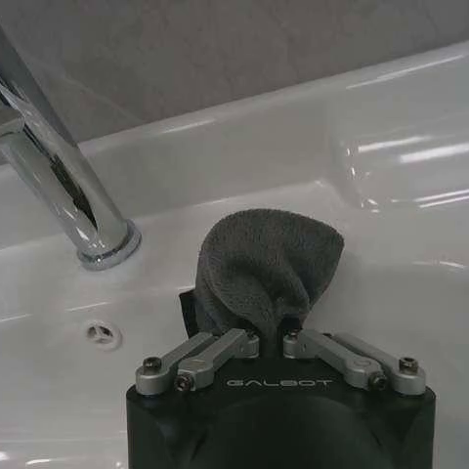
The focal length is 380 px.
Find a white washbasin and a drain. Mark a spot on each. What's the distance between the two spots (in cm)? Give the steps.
White washbasin: pixel (429, 153), depth ≈ 26.2 cm
Drain: pixel (103, 334), depth ≈ 27.2 cm
Gap in the image plane ≈ 26.1 cm
Depth gap = 27.2 - 26.2 = 1.0 cm
Straight-line distance = √(gap in the image plane² + depth gap²) = √(26.1² + 1.0²) = 26.1 cm
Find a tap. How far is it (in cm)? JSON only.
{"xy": [12, 117], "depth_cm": 21.6}
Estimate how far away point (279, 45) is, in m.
0.264
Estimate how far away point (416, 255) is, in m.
0.224
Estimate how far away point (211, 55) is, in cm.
26.9
